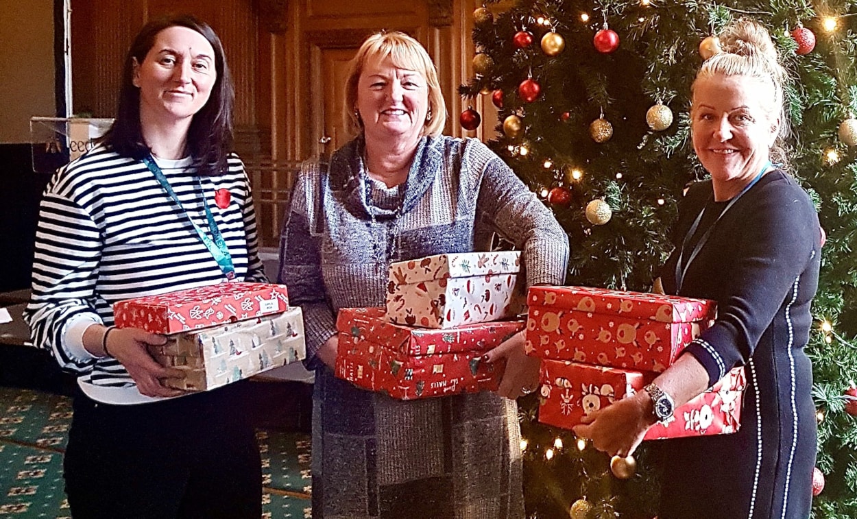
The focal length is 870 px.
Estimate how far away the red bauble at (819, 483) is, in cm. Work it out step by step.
Endpoints: (818, 468), (816, 496)
Real size ≈ 6.5 cm
Size in the image = √((818 - 816)² + (496 - 468)²) = 28 px
Depth = focal length × real size / size in the image = 870 × 6.5 / 28 = 202.0 cm
